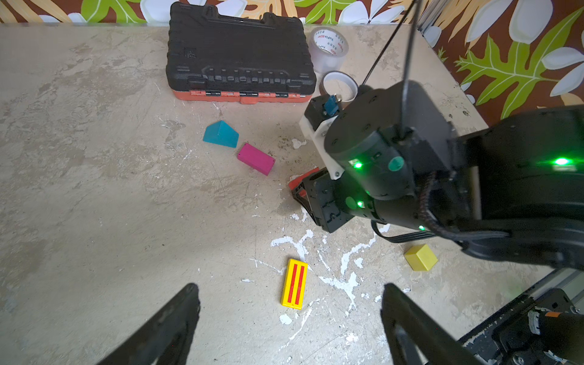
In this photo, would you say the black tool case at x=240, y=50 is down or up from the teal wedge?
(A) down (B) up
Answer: (B) up
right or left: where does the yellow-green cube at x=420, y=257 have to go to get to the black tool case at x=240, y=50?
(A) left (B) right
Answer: (A) left
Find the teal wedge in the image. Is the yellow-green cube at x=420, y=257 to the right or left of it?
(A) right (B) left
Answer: (A) right
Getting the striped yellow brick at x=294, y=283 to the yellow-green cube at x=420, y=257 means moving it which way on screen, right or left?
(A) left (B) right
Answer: (B) right
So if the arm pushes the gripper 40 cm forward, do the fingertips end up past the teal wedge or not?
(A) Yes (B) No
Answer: (A) Yes
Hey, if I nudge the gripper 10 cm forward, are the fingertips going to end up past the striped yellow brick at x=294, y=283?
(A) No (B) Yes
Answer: (A) No
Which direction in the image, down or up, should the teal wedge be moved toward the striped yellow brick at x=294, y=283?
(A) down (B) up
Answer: (A) down
